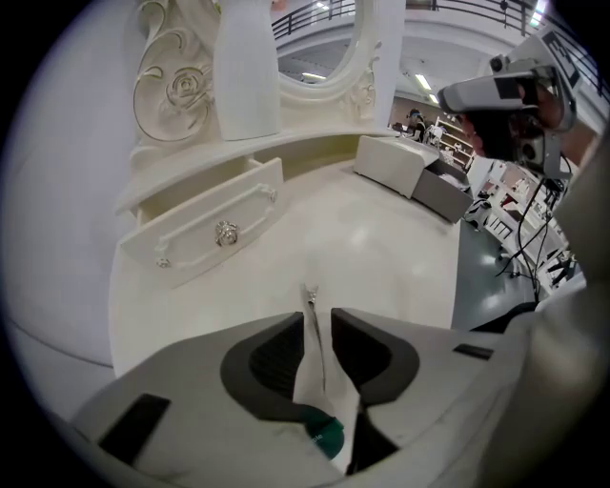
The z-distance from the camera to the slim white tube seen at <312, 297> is 126 mm.
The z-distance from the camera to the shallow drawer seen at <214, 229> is 113 mm.
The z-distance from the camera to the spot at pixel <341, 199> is 231 mm.
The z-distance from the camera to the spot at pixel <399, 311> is 118 mm.
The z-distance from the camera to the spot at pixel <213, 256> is 128 mm.
